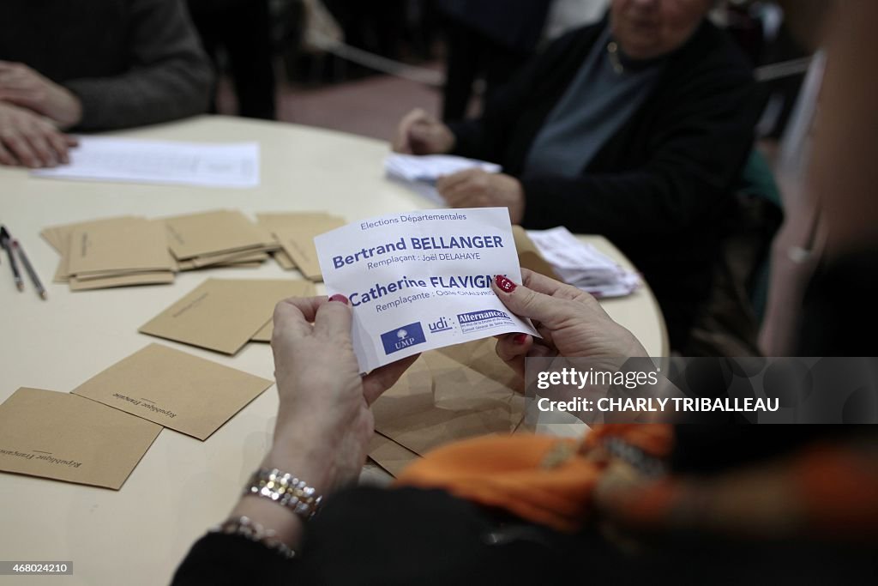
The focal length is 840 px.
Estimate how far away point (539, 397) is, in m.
0.751
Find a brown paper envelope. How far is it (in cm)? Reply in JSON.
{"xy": [174, 389], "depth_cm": 73.6}
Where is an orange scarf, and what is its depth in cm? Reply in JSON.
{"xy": [531, 472], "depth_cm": 53.1}
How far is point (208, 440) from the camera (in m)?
0.694
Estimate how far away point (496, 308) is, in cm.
71.7
